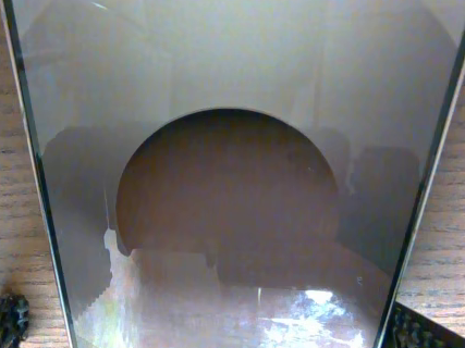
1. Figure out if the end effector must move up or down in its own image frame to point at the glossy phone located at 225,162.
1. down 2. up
2.
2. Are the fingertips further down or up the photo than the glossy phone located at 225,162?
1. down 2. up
1.
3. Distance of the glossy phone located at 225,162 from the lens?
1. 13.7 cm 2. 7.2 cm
2.
